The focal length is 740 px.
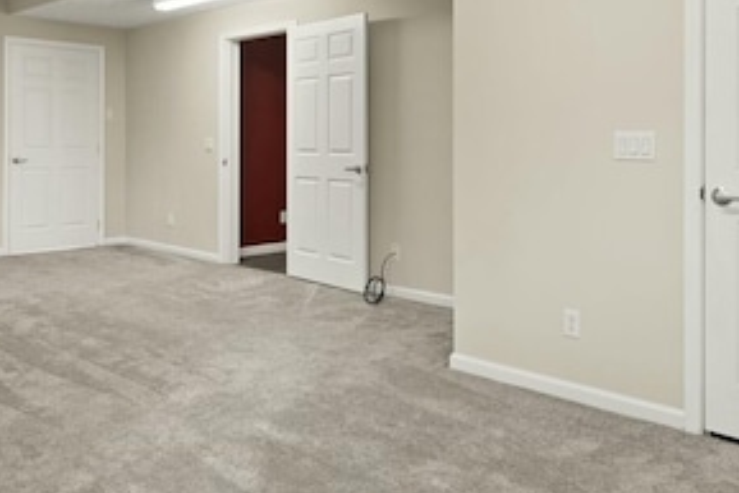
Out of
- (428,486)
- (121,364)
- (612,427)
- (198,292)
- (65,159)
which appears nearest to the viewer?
(428,486)

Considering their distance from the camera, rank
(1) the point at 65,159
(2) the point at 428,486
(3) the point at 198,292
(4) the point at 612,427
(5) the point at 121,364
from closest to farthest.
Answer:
(2) the point at 428,486 → (4) the point at 612,427 → (5) the point at 121,364 → (3) the point at 198,292 → (1) the point at 65,159

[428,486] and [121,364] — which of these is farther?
[121,364]

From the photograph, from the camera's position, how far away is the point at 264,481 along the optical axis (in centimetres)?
255

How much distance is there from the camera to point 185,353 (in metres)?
3.99

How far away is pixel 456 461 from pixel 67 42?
6.39m

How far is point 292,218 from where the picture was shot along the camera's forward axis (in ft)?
20.3

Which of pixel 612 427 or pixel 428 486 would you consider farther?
pixel 612 427

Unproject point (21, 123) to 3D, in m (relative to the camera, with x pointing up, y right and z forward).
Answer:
(1.22, -3.46, 7.06)

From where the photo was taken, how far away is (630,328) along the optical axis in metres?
3.16

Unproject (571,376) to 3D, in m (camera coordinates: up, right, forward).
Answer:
(-0.56, 0.88, 3.36)

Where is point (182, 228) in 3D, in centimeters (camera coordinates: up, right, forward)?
(19, -188, 731)

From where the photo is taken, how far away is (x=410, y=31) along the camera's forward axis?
5.28 meters

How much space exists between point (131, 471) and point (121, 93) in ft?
20.0

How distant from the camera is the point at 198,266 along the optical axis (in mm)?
6633

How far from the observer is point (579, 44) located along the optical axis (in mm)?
3163

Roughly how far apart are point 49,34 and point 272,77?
7.55 ft

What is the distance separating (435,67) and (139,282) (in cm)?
290

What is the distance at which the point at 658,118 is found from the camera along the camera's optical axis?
2.99m

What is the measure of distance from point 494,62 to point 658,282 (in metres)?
1.22

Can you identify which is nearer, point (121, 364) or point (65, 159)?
point (121, 364)

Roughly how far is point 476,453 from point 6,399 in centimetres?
204

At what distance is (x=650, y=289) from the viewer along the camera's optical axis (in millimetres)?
3088
